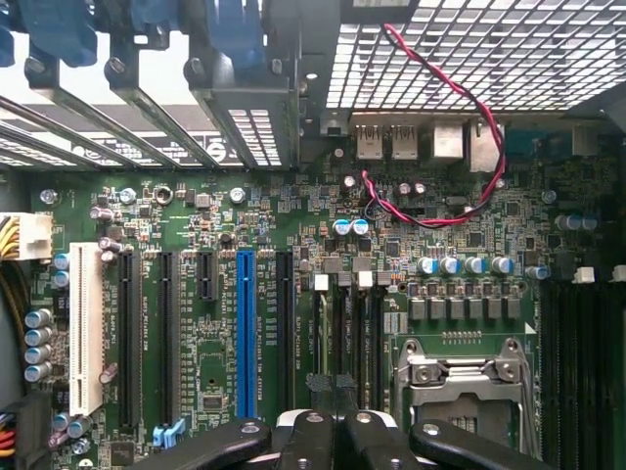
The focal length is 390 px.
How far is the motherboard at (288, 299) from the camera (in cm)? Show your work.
Physical span ≈ 27.9 cm
Opposite edges: (32, 309), (540, 291)
Span in pixels = sqrt((540 - 32)^2 + (309 - 291)^2) = 508 px
Distance = focal length * physical span / span in pixels = 390 * 27.9 / 508 = 21.4 cm
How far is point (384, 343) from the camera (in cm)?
21.0
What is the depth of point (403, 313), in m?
0.211
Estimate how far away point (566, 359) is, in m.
0.210
